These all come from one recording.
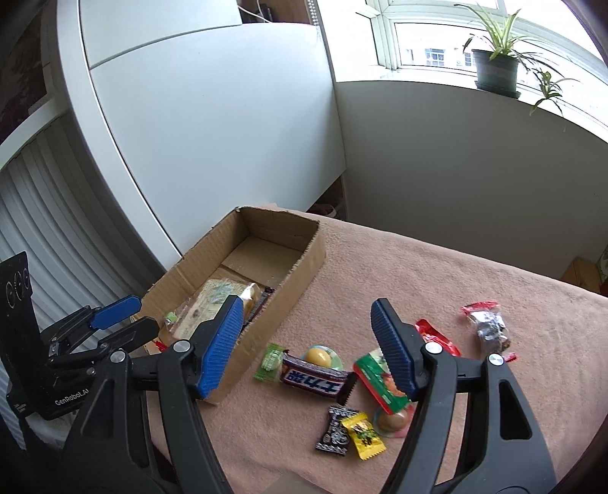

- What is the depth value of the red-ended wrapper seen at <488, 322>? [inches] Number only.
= 7.1
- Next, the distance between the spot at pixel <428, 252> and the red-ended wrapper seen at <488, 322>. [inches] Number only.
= 5.4
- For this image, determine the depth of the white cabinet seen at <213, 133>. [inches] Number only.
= 14.1
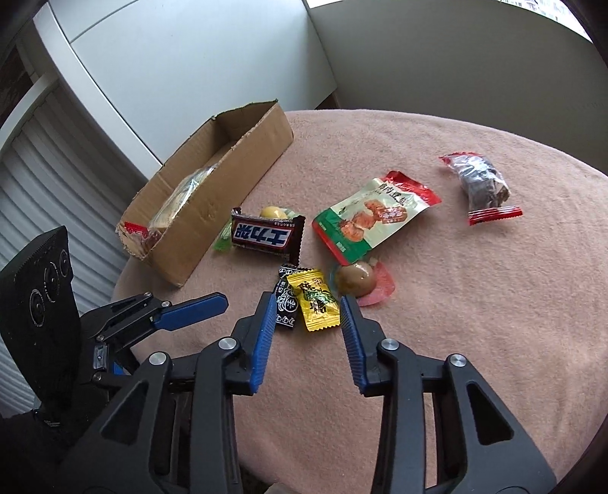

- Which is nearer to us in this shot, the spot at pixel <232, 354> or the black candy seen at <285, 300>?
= spot at pixel <232, 354>
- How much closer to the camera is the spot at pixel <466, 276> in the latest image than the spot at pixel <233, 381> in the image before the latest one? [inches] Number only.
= 3.0
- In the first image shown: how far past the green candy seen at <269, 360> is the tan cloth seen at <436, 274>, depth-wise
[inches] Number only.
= 1.6
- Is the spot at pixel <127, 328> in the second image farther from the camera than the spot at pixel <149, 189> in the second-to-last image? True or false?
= False.
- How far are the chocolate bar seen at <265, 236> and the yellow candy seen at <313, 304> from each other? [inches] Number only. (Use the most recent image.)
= 2.8
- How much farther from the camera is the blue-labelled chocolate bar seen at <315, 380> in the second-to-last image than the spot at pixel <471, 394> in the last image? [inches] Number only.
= 5.6
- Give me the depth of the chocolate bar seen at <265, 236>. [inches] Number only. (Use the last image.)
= 7.6
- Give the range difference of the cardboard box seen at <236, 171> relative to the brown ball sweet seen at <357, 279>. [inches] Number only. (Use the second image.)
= 3.6
